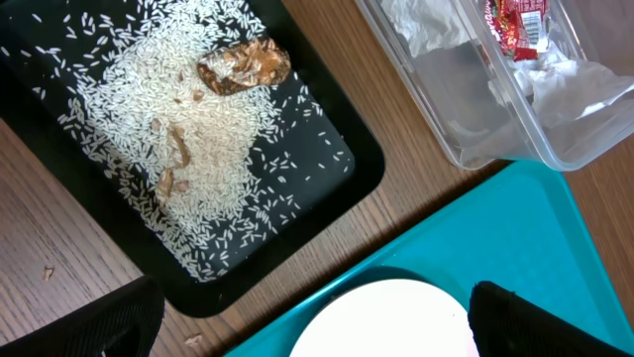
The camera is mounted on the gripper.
Prompt: Is the separation between the black tray @ (x=201, y=298) and the tool tip below 5 inches? Answer yes or no.
Response: no

Prompt: how much do we shift the wrist sideways to center the fingers on the teal tray @ (x=507, y=237)
In inches, please.
Response: right by 7.4

Prompt: how far ahead of the gripper tips is the teal tray @ (x=507, y=237) along its axis
In inches, please.
Response: 7.5

